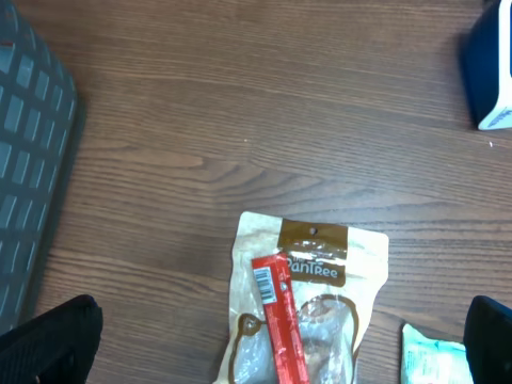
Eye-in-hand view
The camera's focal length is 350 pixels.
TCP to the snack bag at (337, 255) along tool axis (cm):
21
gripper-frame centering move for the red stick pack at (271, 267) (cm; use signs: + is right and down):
[-1, +13]
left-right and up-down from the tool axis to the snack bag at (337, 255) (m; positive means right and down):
[+0.06, +0.13]
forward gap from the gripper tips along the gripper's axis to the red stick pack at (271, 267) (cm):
19
